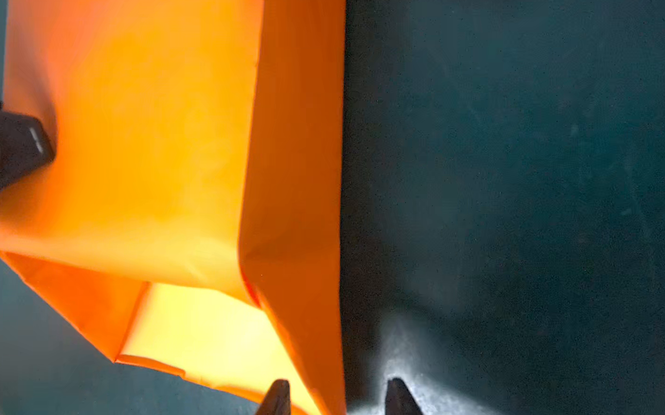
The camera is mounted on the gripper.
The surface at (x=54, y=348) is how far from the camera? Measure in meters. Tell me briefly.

Relative to the camera, the surface at (x=54, y=348) sits at a depth of 0.249 meters.

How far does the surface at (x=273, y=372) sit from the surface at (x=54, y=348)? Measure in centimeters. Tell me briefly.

From the surface at (x=54, y=348) to the surface at (x=273, y=372) it is 21.1 centimeters.

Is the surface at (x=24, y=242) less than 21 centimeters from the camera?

Yes.

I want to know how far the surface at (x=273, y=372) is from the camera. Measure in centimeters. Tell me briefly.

The surface at (x=273, y=372) has a depth from the camera of 16.0 centimeters.

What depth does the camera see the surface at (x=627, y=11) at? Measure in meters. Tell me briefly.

The surface at (x=627, y=11) appears at a camera distance of 0.112 meters.

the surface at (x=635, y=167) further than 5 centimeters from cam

Yes.

